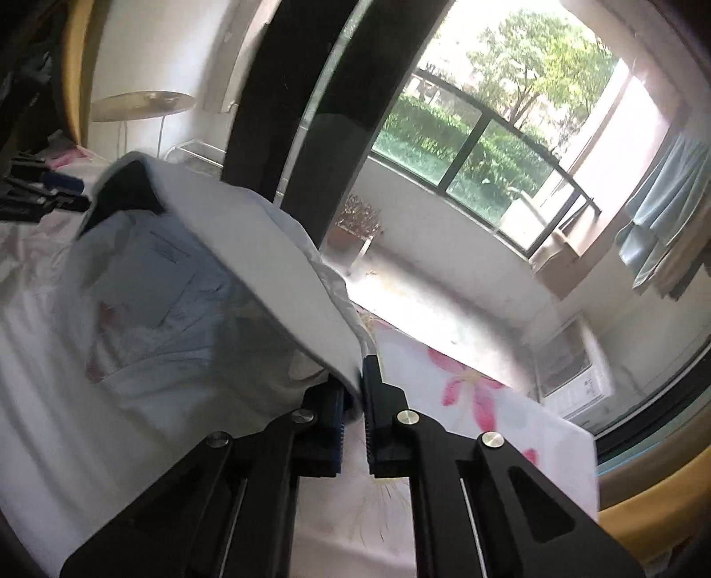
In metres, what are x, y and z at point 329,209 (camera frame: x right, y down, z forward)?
(-0.027, -0.091, 0.279)

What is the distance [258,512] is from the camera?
0.136 feet

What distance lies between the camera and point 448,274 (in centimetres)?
169.4

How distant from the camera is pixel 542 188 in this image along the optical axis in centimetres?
131.0

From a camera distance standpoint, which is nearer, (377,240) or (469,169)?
(469,169)

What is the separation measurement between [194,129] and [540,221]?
2.381m

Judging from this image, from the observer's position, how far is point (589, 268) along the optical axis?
1.259 m

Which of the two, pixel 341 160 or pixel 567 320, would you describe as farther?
pixel 567 320

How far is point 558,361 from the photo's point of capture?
1.440 metres

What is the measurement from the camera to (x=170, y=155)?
1301mm

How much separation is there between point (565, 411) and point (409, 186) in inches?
64.14

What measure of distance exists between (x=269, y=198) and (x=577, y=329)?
1.954 metres

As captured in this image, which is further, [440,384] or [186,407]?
[440,384]

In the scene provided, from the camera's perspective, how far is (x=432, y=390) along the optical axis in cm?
21.3

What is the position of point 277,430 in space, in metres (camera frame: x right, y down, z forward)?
(-0.022, 0.038, 0.070)

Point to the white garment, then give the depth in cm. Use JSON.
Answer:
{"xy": [147, 285], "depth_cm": 16.4}

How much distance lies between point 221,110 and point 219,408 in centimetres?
189.2

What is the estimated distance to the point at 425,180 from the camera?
1.503 metres
